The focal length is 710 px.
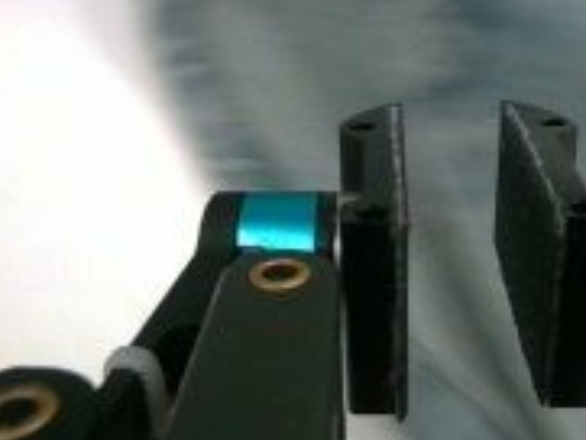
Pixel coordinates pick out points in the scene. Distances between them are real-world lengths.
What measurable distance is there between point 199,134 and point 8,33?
80 mm

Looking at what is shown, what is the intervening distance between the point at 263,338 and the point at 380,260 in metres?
0.023

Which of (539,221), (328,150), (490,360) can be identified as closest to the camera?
(539,221)

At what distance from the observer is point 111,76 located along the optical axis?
0.733 ft

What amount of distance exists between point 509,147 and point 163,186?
115 millimetres

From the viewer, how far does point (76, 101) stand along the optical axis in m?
0.220

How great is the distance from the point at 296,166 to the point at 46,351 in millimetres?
78

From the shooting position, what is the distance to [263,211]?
0.301 feet

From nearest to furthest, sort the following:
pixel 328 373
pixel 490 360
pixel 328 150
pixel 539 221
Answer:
pixel 328 373 < pixel 539 221 < pixel 490 360 < pixel 328 150

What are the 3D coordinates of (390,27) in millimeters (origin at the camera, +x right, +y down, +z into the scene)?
(31, -60, 216)

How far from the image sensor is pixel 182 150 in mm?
206

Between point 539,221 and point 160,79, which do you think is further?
point 160,79

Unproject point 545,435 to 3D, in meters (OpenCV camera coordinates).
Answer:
(0.056, 0.048, 0.150)

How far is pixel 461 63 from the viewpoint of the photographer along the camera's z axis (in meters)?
0.204

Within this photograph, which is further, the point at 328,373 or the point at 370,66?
the point at 370,66

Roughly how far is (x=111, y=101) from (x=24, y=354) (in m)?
0.077

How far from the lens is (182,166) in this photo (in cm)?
20.3

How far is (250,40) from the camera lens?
22.2 cm

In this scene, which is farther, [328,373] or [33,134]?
[33,134]

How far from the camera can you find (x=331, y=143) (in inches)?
7.81

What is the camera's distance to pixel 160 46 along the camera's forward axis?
8.93 inches

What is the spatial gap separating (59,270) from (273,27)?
9.7 cm

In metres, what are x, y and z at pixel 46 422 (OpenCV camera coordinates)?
(-0.020, 0.017, 0.062)
